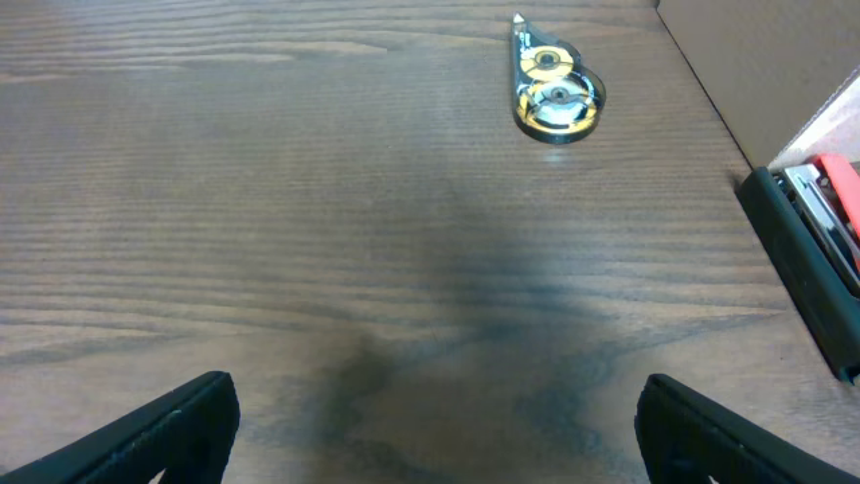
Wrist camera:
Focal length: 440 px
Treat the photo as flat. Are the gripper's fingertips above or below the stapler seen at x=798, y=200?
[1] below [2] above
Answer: 1
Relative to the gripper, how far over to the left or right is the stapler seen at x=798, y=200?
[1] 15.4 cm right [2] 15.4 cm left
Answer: 1
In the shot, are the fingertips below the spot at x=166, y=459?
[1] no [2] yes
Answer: 1
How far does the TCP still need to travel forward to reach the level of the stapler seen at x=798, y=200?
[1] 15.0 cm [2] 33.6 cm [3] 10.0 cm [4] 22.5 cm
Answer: 3
